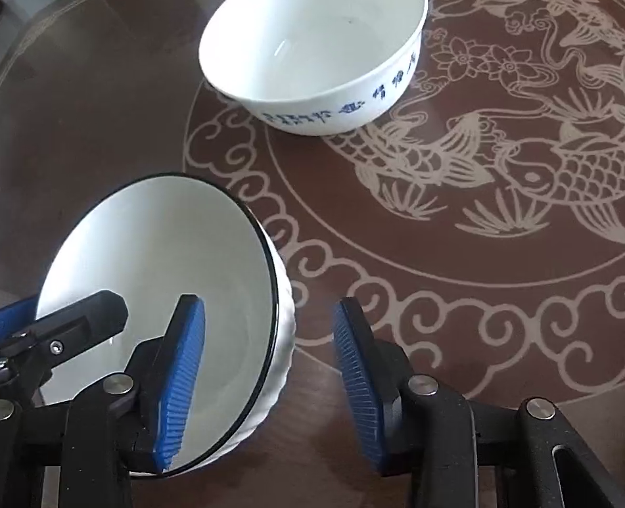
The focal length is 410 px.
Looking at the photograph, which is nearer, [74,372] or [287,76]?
[74,372]

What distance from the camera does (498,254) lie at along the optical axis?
0.159 metres

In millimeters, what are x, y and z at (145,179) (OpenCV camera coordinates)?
(-65, -29, 148)

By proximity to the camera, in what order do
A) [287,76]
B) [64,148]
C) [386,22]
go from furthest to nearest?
[64,148] > [287,76] > [386,22]

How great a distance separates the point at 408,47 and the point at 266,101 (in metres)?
0.061

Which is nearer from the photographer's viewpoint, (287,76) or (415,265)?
(415,265)

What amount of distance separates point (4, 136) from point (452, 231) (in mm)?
453

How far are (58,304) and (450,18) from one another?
0.867 feet

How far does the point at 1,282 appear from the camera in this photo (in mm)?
254

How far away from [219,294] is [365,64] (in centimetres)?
13.3

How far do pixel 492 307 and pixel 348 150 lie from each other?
0.103m

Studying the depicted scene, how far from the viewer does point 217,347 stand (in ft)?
0.494

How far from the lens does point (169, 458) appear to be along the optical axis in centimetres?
7.2

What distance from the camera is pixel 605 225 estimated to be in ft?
0.478

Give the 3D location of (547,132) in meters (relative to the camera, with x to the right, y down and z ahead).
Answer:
(0.116, -0.054, 0.167)

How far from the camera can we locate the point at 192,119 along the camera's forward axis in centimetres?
24.3

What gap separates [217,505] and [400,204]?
16.0 cm

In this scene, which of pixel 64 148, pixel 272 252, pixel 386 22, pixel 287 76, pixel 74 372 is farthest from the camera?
pixel 64 148

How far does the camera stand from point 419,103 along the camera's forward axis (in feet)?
0.640

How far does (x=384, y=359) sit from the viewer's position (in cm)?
9.5

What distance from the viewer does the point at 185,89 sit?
25.7 centimetres

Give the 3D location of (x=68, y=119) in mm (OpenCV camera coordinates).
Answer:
(-216, -116, 300)

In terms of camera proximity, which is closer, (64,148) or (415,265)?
(415,265)
